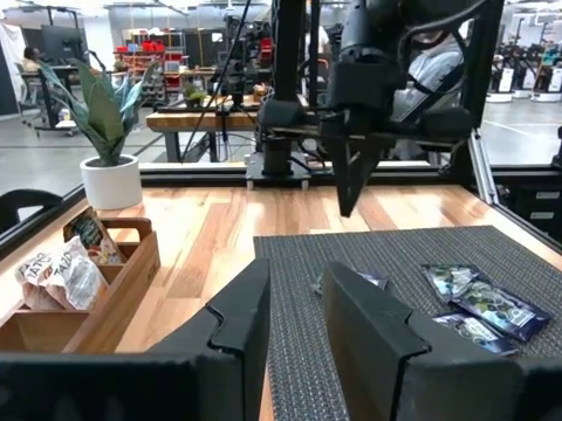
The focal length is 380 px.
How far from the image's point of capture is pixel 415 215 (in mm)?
611

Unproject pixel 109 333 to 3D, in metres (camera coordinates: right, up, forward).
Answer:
(-0.151, -0.109, 0.327)

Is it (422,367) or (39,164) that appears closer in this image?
(422,367)

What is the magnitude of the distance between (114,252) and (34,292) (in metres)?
0.12

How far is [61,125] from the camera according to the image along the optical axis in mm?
4358

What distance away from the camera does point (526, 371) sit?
1.38 inches

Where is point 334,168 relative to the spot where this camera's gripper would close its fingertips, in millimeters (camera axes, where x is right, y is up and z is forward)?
(44, 60, 257)

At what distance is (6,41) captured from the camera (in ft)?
13.47

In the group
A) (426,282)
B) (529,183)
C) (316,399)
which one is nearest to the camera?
(316,399)

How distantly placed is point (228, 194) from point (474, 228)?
0.42m

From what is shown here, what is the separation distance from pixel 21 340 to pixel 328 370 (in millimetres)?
258

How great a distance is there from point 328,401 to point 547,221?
0.80 meters

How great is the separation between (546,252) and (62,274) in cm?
55.8

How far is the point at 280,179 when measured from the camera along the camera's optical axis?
2.428ft

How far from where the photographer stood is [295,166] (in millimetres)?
783

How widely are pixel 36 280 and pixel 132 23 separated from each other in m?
4.56

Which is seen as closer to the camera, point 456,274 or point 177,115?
point 456,274

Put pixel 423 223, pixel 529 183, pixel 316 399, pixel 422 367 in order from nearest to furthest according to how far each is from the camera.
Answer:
pixel 422 367 → pixel 316 399 → pixel 423 223 → pixel 529 183

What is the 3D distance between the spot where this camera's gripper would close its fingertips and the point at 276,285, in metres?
0.33

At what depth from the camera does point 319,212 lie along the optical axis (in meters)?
0.63

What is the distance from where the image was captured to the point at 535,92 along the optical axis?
4.29 m

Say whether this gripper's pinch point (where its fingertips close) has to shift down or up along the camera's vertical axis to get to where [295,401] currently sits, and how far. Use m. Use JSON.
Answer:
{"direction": "down", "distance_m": 0.123}

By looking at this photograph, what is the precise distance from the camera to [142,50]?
4035mm

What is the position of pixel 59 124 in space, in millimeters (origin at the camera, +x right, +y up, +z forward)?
(-2625, 1018, 4383)

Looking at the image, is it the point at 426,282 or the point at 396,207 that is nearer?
the point at 426,282

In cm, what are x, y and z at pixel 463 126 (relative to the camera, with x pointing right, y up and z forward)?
(15.7, 7.2, 33.1)

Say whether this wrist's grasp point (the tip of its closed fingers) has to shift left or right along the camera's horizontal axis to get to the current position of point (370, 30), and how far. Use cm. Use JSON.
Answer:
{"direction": "right", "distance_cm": 7.1}
